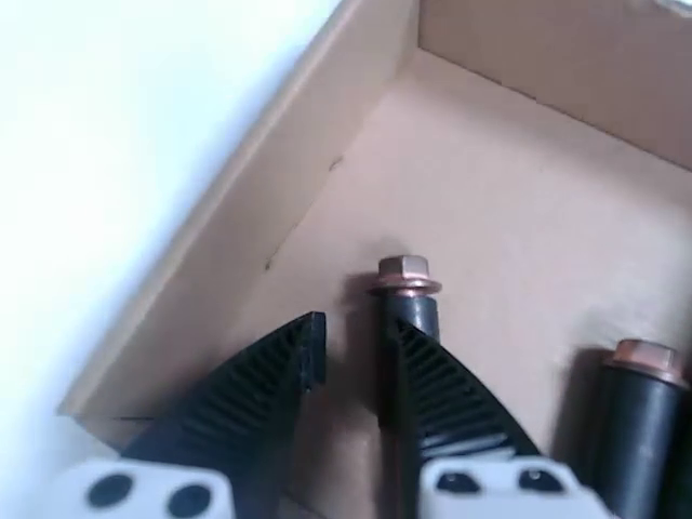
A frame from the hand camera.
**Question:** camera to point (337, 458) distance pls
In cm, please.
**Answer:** 13.8 cm.

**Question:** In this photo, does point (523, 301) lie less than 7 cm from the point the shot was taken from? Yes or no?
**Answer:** No.

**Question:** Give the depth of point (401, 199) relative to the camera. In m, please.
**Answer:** 0.161 m.

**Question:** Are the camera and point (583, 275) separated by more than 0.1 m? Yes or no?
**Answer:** Yes.

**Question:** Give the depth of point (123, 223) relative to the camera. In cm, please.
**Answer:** 16.4 cm.

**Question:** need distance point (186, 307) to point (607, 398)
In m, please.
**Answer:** 0.110 m.

